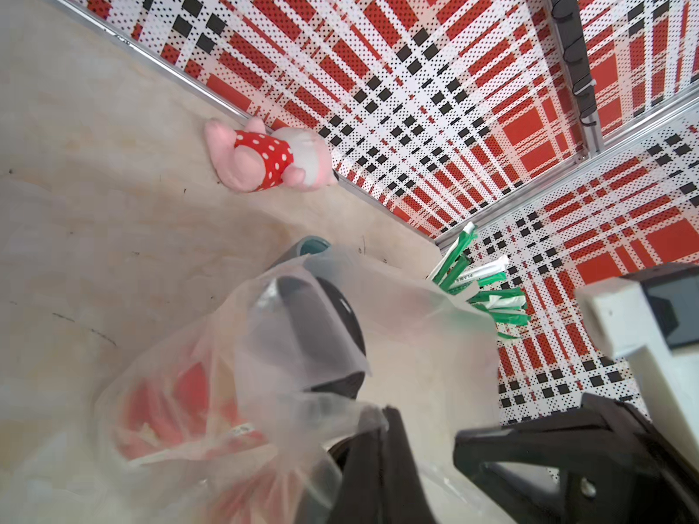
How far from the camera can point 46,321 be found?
240 millimetres

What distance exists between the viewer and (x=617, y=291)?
0.409ft

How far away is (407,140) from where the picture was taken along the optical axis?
62.7 cm

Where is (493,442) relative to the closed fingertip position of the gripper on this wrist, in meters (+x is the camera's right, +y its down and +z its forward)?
(0.070, 0.043, 0.060)

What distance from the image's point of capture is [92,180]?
0.986 feet

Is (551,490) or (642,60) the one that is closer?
(551,490)

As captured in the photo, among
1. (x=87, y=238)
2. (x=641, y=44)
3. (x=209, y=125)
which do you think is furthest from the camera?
(x=641, y=44)

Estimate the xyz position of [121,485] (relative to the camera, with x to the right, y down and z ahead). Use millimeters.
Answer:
(-161, 150, 230)

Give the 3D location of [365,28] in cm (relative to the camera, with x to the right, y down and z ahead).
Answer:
(2.6, -33.4, 44.5)

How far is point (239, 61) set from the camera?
1.568 feet

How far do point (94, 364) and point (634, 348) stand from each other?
349 mm

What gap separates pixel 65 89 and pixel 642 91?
92.9 centimetres

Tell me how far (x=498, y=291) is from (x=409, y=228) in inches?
16.14

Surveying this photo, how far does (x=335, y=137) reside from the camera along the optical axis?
2.009 ft

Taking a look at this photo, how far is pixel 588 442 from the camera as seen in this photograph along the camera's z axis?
0.135 metres

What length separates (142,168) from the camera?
13.31 inches

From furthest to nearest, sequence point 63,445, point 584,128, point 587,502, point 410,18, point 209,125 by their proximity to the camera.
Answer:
point 584,128, point 410,18, point 209,125, point 63,445, point 587,502

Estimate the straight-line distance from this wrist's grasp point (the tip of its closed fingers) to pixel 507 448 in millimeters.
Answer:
103

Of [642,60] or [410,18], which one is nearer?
[410,18]

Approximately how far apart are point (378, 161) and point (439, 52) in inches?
9.46

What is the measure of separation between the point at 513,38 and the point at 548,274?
1.617 ft

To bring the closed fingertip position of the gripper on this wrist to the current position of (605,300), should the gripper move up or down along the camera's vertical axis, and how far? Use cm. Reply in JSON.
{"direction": "up", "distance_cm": 3.3}

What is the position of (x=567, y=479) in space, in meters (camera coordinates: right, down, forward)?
(0.111, 0.104, 0.140)

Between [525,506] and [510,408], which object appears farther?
[510,408]

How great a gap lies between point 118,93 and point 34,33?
0.070 meters

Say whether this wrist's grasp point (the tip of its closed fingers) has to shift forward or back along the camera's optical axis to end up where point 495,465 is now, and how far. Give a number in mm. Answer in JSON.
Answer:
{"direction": "forward", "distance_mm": 62}

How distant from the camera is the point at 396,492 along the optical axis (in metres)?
0.062
